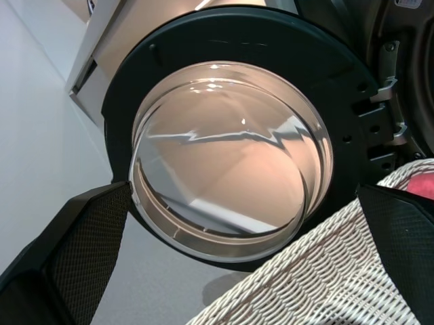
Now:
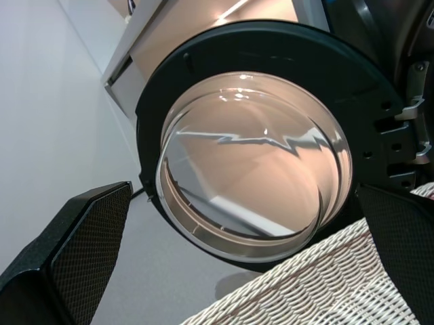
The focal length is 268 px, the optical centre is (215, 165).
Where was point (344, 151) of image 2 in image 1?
[324, 138]
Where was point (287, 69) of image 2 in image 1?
[260, 55]
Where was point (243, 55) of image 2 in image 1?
[213, 43]
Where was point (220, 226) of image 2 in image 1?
[202, 228]
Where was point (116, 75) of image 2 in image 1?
[81, 82]
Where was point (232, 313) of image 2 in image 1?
[224, 318]
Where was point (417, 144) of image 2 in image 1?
[393, 125]
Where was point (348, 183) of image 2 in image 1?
[329, 170]
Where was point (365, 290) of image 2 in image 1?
[358, 277]
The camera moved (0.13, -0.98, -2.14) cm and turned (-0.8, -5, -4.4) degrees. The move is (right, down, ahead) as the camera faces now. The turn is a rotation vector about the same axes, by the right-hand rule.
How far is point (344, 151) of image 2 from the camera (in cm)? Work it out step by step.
Same point in image 1: (324, 138)
Lens distortion: small
With the camera's turn undone = (324, 138) rotated by (0.8, 5, 4.4) degrees = (354, 143)
Parallax in x = 354 - 344 = 10 px
Pixels from centre = 354 - 215 = 139 px
Depth = (focal length × move right - pixels from centre × move ahead) / parallax = (268 × 0.13 - 139 × (-2.14)) / 10 = (34.84 - (-297.46)) / 10 = 332.3 / 10 = 33.2 cm
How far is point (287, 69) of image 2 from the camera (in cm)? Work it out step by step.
Same point in image 1: (260, 55)
Lens distortion: small
With the camera's turn undone = (260, 55) rotated by (0.8, 5, 4.4) degrees = (294, 53)
Parallax in y = 53 - 69 = -16 px
Pixels from centre = 53 - 165 = -112 px
Depth = (focal length × move down - pixels from centre × move ahead) / parallax = (268 × (-0.98) - (-112) × (-2.14)) / (-16) = (-262.64 - 239.68) / (-16) = -502.32 / (-16) = 31.4 cm
